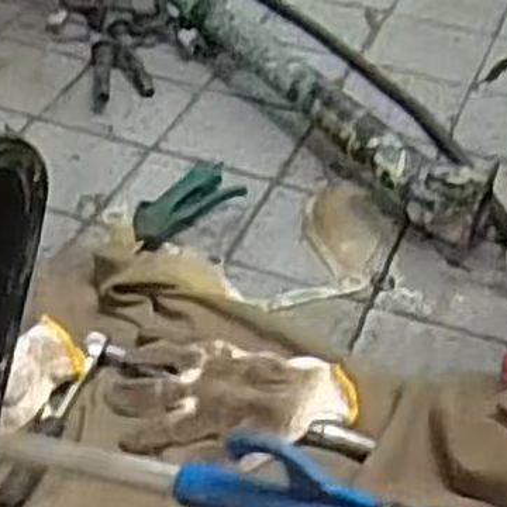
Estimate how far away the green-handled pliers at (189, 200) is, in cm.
108.9
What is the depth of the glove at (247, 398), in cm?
89.0
